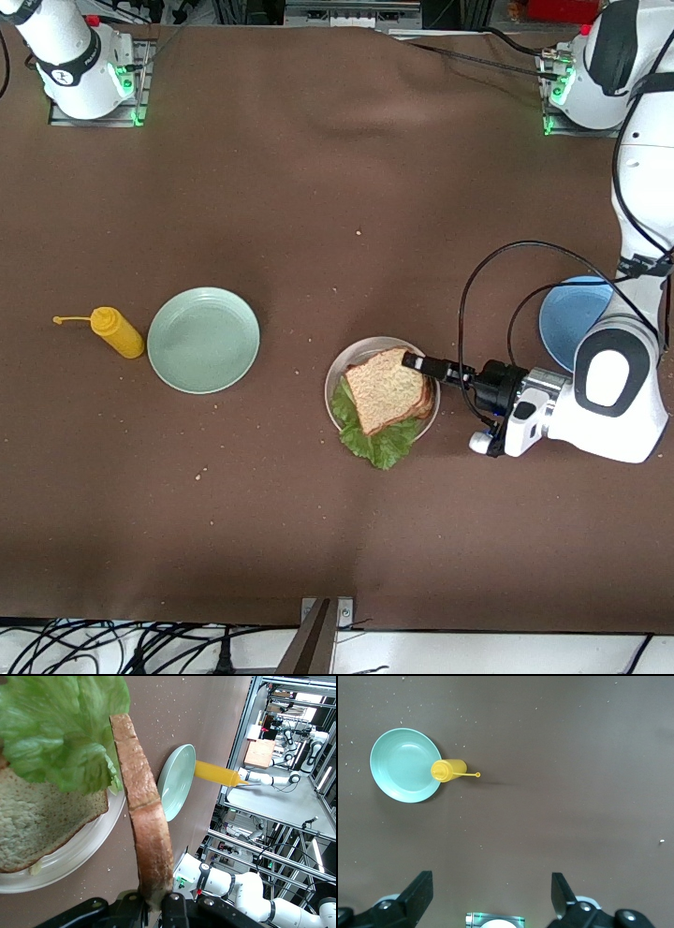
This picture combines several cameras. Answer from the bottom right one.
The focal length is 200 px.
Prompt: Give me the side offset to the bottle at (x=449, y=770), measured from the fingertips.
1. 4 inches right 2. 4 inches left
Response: 2. 4 inches left

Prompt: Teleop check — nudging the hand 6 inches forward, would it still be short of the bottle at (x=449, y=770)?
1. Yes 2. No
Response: 1. Yes

